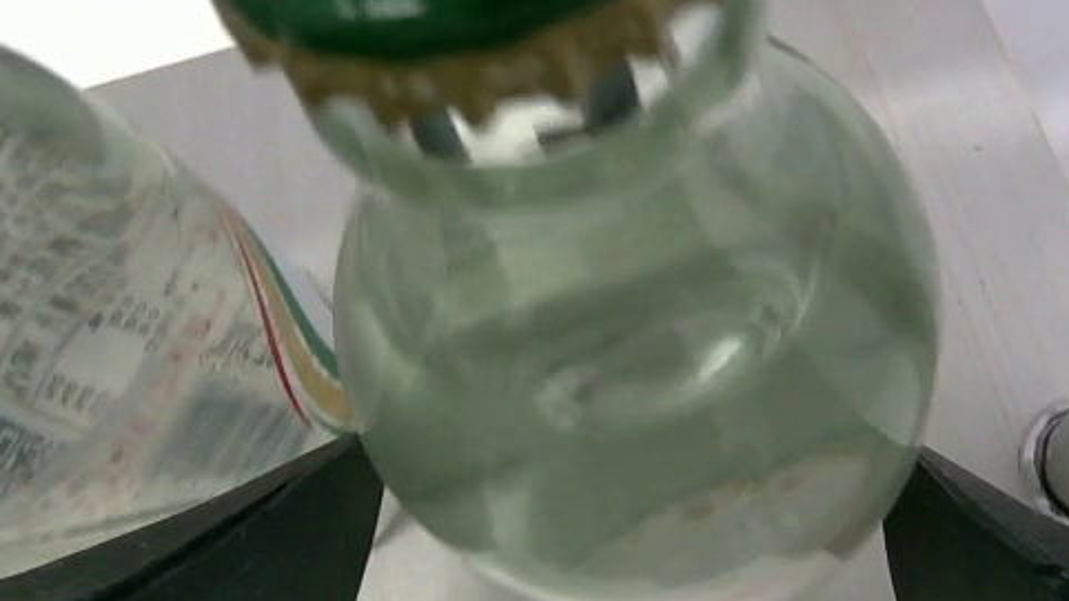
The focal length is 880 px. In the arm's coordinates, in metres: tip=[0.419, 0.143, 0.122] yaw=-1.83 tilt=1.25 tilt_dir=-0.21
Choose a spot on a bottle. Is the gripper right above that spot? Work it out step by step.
Bottle: pixel (134, 360)
Spot straight below the gripper: (697, 551)
Gap right in the picture ≈ -0.052 m
Gap up in the picture ≈ 0.001 m
Picture right, in the arm's axes = (cos(yaw), sin(yaw)) = (cos(-1.83), sin(-1.83)) = (-0.256, -0.967)
Picture up, in the arm's axes = (-sin(yaw), cos(yaw)) = (0.967, -0.256)
Move = gap right × picture right + gap up × picture up = -0.052 × (-0.256, -0.967) + 0.001 × (0.967, -0.256) = (0.014, 0.050) m
Goal = tip + move = (0.419, 0.143) + (0.014, 0.050) = (0.433, 0.193) m
Length of the move = √(0.014² + 0.050²) = 0.052 m
Lined up (within 0.02 m)? 0.052 ≥ 0.02, so no
